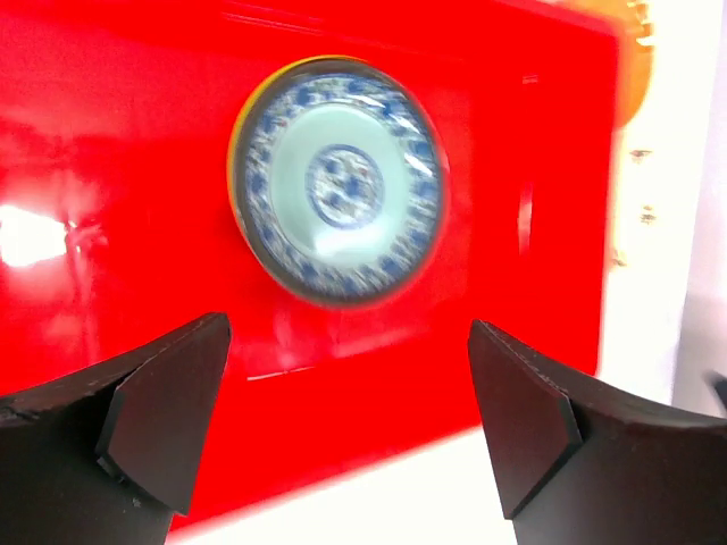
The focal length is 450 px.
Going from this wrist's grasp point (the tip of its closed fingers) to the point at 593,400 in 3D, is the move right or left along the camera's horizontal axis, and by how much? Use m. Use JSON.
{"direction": "right", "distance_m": 0.047}

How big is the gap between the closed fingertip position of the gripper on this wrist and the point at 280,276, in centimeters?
12.6

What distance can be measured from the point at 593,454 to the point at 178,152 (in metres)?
0.26

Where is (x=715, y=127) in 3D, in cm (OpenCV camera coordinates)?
(46.6, -19.8, 58.5)

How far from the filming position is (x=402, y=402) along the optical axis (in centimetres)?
33.4

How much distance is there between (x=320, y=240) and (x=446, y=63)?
0.18 m

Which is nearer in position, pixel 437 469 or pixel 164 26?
pixel 164 26

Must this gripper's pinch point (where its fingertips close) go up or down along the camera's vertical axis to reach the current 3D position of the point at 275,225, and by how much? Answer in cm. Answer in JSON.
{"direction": "up", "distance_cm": 4.7}

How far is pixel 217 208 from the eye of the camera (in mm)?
273

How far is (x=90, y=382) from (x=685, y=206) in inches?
26.51

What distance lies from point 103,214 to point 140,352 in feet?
0.57

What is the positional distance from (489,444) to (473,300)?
27.6 cm

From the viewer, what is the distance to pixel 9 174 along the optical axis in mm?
221

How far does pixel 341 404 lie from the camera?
0.33 m

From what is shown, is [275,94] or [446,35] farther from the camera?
[446,35]

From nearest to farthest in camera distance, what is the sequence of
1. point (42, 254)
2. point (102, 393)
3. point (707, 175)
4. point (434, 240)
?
1. point (102, 393)
2. point (42, 254)
3. point (434, 240)
4. point (707, 175)

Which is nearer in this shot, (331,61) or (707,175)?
(331,61)

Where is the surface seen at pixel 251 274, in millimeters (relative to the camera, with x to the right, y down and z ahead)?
(-73, -2, 290)

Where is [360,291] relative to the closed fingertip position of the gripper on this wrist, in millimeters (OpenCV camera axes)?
(4, -7, 143)

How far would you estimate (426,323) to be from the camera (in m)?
0.37

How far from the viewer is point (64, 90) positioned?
0.745 ft

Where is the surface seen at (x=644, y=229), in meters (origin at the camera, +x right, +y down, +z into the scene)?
(0.332, -0.055, 0.521)

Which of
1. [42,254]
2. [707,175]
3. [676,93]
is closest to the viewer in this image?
[42,254]

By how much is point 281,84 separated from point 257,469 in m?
0.22

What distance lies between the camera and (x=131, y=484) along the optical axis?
0.293ft

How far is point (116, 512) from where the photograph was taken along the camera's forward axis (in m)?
0.09

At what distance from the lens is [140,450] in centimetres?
9.3
